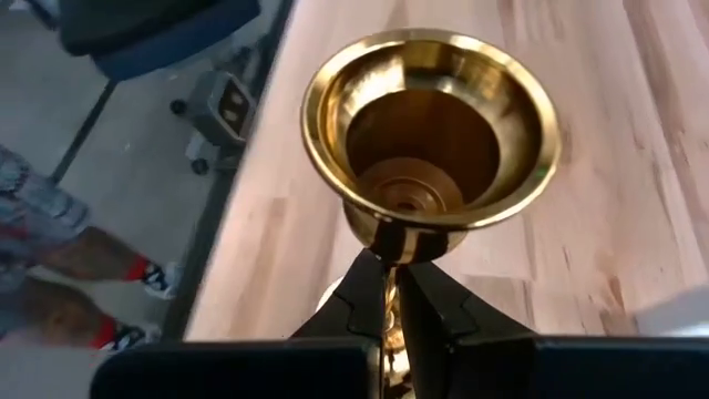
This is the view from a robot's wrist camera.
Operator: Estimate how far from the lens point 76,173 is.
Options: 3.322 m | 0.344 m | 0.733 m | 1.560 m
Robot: 1.560 m
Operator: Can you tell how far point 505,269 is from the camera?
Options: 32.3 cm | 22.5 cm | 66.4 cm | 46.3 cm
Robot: 22.5 cm
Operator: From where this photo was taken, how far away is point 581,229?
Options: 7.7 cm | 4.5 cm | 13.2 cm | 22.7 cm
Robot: 22.7 cm
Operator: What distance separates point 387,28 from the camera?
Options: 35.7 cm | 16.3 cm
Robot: 35.7 cm
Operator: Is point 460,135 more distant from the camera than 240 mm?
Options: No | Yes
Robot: No
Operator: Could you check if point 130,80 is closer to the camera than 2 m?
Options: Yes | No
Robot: Yes
